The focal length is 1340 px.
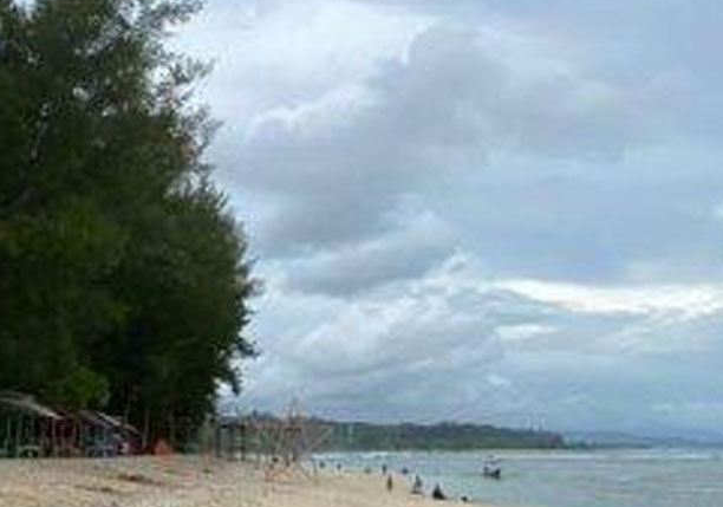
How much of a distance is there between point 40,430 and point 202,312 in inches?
452

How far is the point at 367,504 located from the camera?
1640 inches

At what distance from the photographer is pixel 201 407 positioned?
7967 centimetres

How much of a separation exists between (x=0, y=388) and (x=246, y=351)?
31.3 meters

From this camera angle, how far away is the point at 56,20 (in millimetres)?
36429

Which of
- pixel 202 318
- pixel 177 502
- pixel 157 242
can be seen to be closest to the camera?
pixel 177 502

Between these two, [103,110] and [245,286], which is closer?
[103,110]

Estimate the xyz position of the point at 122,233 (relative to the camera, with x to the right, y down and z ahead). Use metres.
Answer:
(-6.98, -0.58, 38.83)

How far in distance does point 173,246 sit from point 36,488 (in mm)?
29140

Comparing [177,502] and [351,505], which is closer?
[177,502]

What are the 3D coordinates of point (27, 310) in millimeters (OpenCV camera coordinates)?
(-10635, 1813, 42370)

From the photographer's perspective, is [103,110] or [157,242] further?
[157,242]

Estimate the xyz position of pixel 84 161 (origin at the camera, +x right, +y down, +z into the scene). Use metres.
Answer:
(-7.97, -2.65, 38.17)

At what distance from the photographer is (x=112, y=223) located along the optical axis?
3800cm

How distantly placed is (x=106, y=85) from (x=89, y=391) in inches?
611

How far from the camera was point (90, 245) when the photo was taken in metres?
36.9

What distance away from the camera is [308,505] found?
115 ft

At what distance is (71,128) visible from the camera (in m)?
37.3

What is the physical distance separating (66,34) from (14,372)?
43.0ft

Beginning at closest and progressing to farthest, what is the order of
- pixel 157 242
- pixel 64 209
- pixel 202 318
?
pixel 64 209, pixel 157 242, pixel 202 318

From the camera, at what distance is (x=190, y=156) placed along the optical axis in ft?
169

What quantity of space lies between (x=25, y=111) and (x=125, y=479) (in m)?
10.8

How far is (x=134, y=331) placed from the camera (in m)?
64.2
